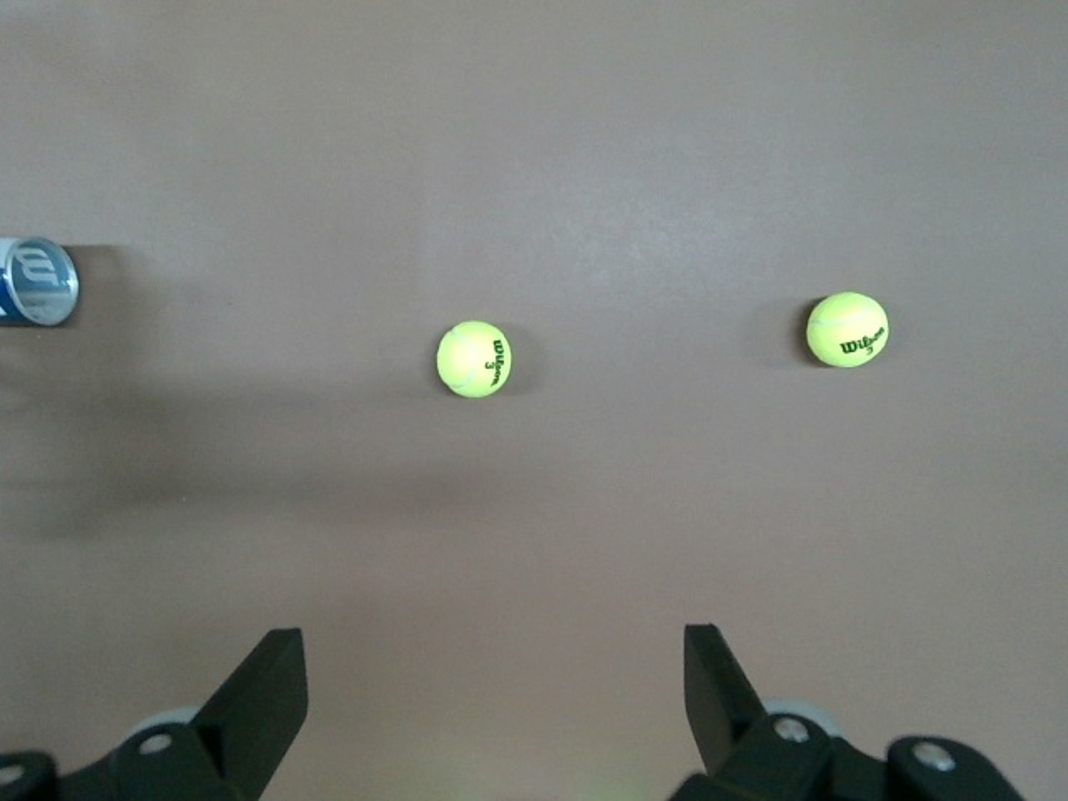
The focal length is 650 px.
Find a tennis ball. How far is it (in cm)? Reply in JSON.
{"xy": [473, 351], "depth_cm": 55.6}
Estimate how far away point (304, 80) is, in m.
0.578
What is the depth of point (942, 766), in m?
0.092
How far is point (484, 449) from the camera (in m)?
0.634
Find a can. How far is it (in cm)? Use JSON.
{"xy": [39, 287], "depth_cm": 56.6}
